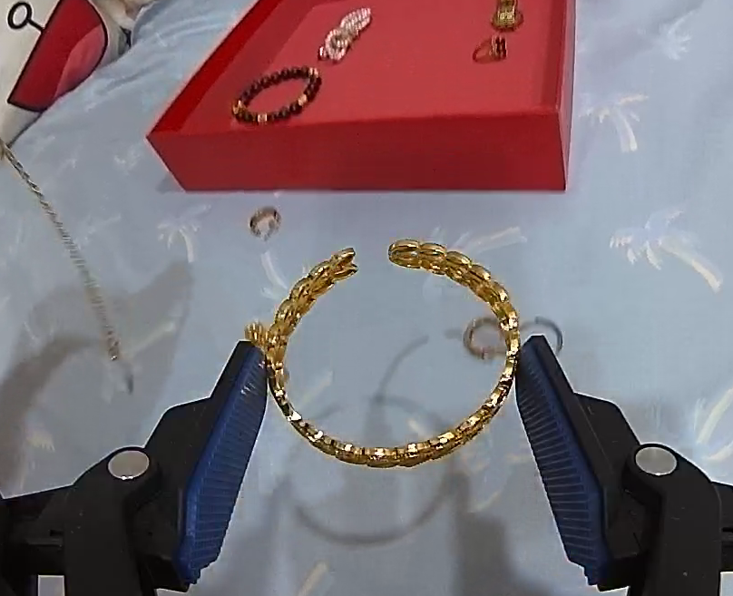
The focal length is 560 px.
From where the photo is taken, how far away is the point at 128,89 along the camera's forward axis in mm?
489

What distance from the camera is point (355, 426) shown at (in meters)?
0.219

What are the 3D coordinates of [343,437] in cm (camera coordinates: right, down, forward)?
(-0.9, 5.5, 21.7)

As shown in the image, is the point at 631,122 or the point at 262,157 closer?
the point at 631,122

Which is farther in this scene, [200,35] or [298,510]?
[200,35]

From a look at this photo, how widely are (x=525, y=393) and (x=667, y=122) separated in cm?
21.7

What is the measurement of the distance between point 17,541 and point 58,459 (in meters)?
0.217

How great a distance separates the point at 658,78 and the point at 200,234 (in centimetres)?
28.4

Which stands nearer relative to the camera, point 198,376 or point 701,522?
point 701,522

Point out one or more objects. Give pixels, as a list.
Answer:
- chain (62,230)
- gold bangle (389,444)

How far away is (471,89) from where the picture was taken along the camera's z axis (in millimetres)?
320

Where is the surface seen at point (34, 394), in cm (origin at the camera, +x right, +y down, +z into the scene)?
(-19.2, 6.2, 28.5)

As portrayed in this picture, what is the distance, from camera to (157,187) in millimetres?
369

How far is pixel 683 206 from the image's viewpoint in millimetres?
225

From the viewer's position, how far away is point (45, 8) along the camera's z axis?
527 millimetres

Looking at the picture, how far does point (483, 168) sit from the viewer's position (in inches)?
10.10

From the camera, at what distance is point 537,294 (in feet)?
0.746

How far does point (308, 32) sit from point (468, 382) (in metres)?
0.345
